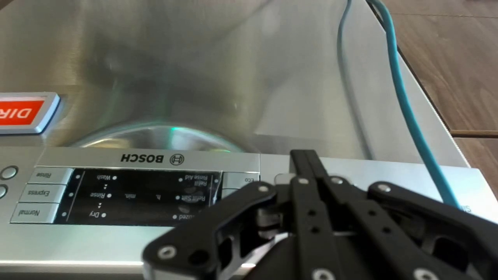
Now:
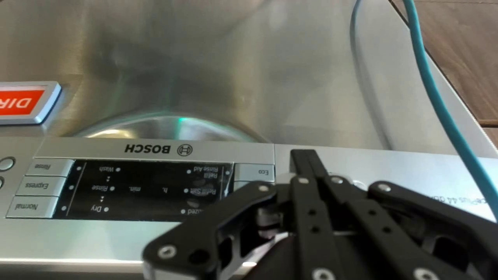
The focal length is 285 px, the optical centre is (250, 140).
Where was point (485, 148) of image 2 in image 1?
[454, 157]
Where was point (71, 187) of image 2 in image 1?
[70, 194]
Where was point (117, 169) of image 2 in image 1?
[114, 178]
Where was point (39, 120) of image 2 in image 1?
[39, 130]
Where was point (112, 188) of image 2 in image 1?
[109, 195]
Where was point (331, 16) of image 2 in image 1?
[319, 29]
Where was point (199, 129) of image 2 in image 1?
[190, 139]
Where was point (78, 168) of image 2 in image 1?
[77, 176]
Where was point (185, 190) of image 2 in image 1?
[177, 197]
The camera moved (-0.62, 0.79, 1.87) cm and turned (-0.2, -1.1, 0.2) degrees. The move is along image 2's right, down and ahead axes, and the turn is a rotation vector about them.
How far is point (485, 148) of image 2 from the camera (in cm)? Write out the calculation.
Match in image 1: (454, 157)
Lens distortion: small
With the camera's turn undone = (454, 157) rotated by (0.2, 1.1, -0.2) degrees = (462, 156)
Shift in x = 462 - 485 = -23 px
Pixels from centre = 462 - 250 = 212 px
Depth = (focal length × move right - pixels from centre × move ahead) / shift = (285 × (-0.62) - 212 × 1.87) / (-23) = (-176.7 - 396.44) / (-23) = -573.14 / (-23) = 24.9 cm
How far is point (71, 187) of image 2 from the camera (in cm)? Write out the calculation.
Match in image 1: (70, 194)
Lens distortion: small
With the camera's turn undone = (70, 194) rotated by (0.2, 1.1, -0.2) degrees = (78, 193)
Shift in x = 78 - 71 = 7 px, too small to triangulate
Estimated depth ≈ 20.2 cm
